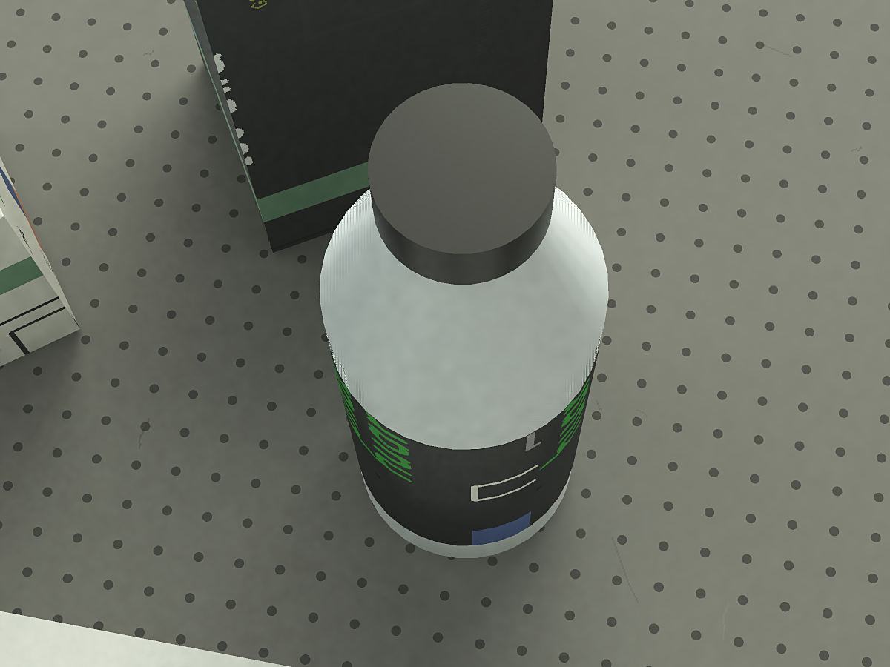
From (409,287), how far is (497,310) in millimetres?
16

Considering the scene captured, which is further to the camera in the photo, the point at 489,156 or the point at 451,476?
the point at 451,476

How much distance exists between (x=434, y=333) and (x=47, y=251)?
0.192m

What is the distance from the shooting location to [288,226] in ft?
1.381

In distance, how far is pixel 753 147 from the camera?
0.442 m

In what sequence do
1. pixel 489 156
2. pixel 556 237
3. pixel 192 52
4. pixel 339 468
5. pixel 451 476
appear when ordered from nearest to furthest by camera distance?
1. pixel 489 156
2. pixel 556 237
3. pixel 451 476
4. pixel 339 468
5. pixel 192 52

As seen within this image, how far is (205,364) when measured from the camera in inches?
16.64

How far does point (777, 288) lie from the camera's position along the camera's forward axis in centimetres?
42.7

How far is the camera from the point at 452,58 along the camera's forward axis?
14.60 inches

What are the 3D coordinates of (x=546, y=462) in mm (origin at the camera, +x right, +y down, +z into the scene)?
(22, 27, 341)

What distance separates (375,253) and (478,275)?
0.99 inches

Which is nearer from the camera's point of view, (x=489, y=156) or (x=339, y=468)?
(x=489, y=156)

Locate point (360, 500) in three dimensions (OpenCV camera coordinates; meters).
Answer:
(-0.022, 0.043, 0.409)

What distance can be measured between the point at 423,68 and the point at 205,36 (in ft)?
0.185

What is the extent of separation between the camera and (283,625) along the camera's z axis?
0.399 meters

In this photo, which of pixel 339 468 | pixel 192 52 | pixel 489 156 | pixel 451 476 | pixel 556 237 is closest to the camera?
pixel 489 156

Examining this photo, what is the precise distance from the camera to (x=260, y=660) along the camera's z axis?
1.299ft

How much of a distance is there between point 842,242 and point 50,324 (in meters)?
0.212

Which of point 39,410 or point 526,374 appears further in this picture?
point 39,410

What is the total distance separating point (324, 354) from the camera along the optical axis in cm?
42.3

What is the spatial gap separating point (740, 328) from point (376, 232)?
6.88 inches

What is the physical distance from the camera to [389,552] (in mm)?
405

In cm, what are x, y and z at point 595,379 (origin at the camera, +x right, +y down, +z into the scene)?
(4.0, 1.2, 41.9)
